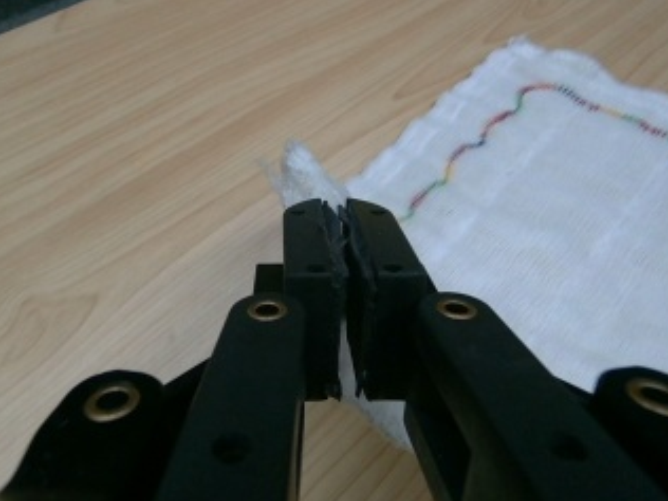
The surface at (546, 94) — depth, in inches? 10.1 inches
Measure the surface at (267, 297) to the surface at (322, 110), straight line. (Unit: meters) 0.178 meters
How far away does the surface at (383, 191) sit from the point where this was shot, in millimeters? 211 millimeters
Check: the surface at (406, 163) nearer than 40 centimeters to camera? yes
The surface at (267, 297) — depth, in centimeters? 7.6 centimeters
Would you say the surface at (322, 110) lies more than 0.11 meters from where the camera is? yes
